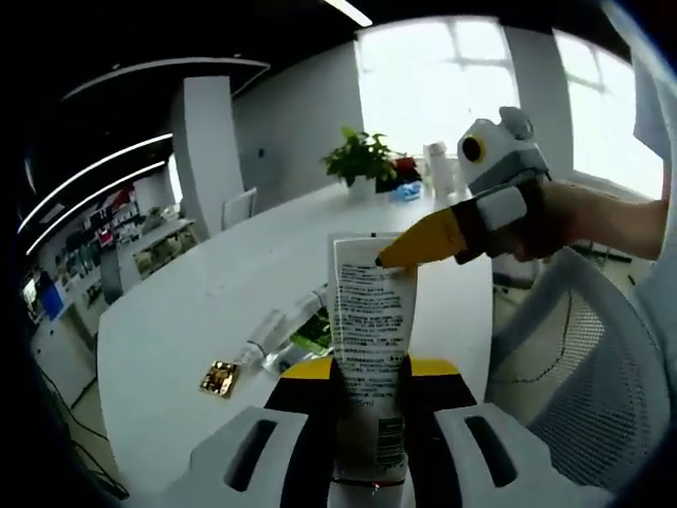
Q: Which one is more in the foreground, pixel x=337, y=206 or pixel x=487, y=375?
A: pixel x=487, y=375
Q: Which one is more in the foreground, pixel x=315, y=115 or pixel x=273, y=333?
A: pixel x=273, y=333
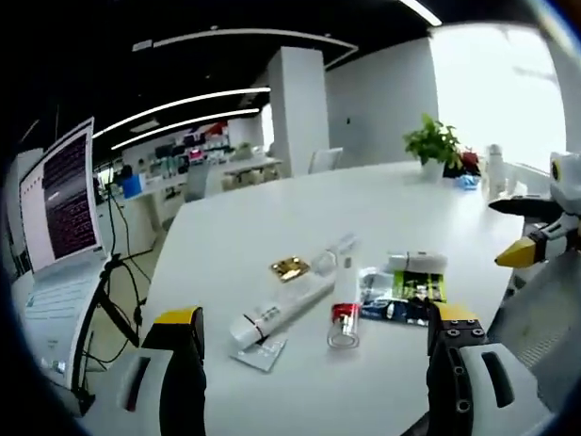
Q: Which one is more in the foreground, pixel x=212, y=121 or pixel x=327, y=89?
A: pixel x=327, y=89
Q: Which one is more in the foreground, pixel x=396, y=138 or pixel x=189, y=293?
A: pixel x=189, y=293
